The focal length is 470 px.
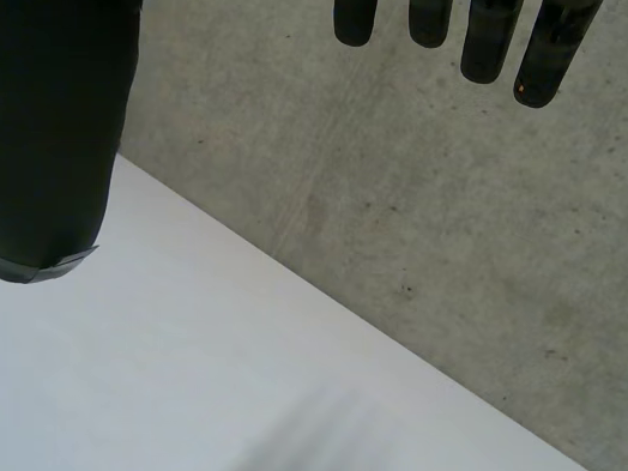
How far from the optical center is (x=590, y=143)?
0.564 metres

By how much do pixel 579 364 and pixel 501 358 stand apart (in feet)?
0.315

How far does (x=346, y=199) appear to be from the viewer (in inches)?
27.78

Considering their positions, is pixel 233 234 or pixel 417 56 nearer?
pixel 417 56

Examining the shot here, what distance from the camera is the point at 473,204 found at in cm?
63.0

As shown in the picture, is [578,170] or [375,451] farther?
[578,170]

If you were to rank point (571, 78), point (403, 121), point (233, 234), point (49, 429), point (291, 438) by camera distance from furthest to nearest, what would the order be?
point (233, 234)
point (403, 121)
point (571, 78)
point (291, 438)
point (49, 429)

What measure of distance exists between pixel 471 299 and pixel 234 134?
17.61 inches

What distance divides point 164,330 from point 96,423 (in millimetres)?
134

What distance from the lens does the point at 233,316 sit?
54.9cm

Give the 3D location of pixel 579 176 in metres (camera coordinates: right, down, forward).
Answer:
(0.334, -0.074, 0.574)

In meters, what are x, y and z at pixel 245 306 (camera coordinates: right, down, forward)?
(-0.083, 0.085, 0.584)

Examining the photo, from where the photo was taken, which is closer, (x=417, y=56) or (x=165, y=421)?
(x=165, y=421)

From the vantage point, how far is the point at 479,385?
0.656m

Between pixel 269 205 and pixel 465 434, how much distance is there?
42.9cm

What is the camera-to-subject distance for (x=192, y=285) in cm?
57.1

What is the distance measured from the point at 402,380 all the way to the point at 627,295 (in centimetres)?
29.9

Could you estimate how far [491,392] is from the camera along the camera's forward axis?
25.61 inches

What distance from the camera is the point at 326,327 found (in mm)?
635

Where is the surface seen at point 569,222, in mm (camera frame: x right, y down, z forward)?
(326, -17, 584)

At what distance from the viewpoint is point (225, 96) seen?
0.771 meters

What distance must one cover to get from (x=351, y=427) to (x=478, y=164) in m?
0.370

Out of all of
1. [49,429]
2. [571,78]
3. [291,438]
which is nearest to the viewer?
[49,429]
